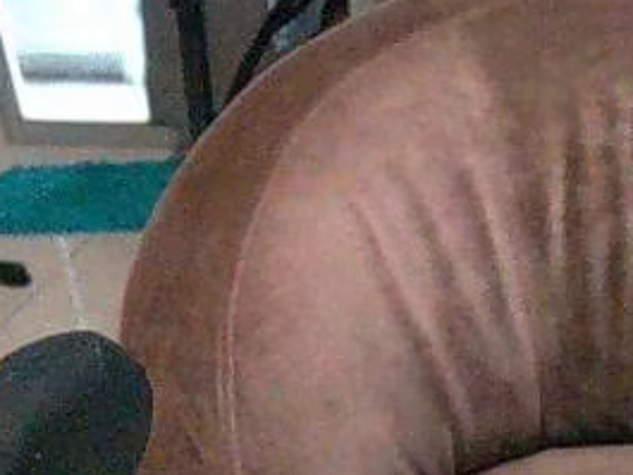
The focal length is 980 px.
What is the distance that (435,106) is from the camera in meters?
0.698

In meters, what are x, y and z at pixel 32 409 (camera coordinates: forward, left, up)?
(0.080, 0.023, -0.014)

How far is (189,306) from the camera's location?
1.960ft

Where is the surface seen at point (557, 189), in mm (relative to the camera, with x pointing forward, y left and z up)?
(704, -175, 34)

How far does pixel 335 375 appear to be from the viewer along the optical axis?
0.623 metres

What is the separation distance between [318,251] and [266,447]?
13.0cm

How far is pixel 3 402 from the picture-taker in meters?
0.080

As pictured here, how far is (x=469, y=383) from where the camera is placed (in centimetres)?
70.2

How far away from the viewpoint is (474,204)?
2.279ft

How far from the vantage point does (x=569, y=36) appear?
0.718 metres

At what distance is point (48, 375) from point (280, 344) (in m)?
0.518

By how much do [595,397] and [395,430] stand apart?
0.172 metres

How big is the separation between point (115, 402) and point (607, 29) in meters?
0.682

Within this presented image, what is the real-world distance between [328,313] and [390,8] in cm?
26.2

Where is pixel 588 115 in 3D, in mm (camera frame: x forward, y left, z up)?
(705, -197, 87)

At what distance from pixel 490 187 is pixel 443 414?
165 mm

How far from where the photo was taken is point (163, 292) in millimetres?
606

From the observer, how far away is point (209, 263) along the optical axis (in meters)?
0.608
